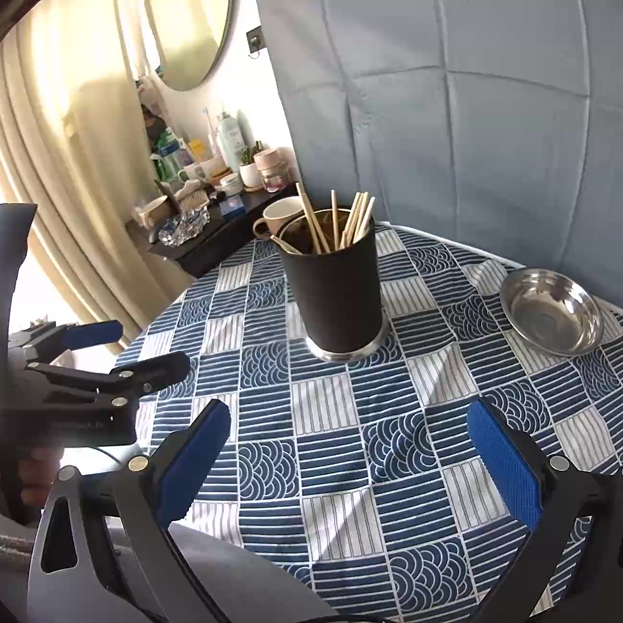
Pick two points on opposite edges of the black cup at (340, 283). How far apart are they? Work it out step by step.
Real size ≈ 9.6 cm
Opposite edges: (291, 288), (378, 280)
Size in the image = √((378 - 291)² + (288 - 280)²) = 87 px
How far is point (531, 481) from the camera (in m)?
0.06
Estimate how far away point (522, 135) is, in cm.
29.3
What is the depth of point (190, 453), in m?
0.08
